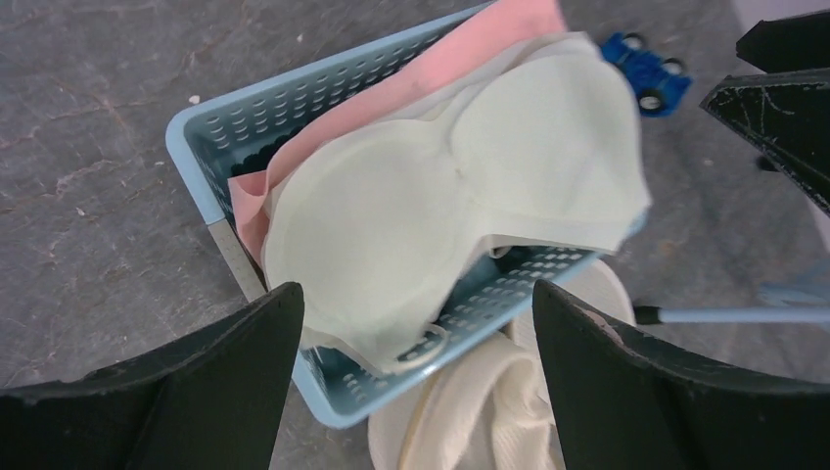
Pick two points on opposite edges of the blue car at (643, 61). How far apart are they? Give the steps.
Real size ≈ 9.3 cm
Edges: (626, 34), (675, 109)
Size in pixels = √((675 − 626)² + (109 − 34)²) = 90 px
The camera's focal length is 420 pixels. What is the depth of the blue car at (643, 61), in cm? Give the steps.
Depth = focal length × real size ÷ size in pixels = 420 × 9.3 ÷ 90 = 43.4 cm
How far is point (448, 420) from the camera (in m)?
0.270
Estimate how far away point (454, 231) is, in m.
0.296
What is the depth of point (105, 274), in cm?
29.1
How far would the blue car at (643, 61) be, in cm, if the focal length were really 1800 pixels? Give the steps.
Depth = focal length × real size ÷ size in pixels = 1800 × 9.3 ÷ 90 = 186.0 cm
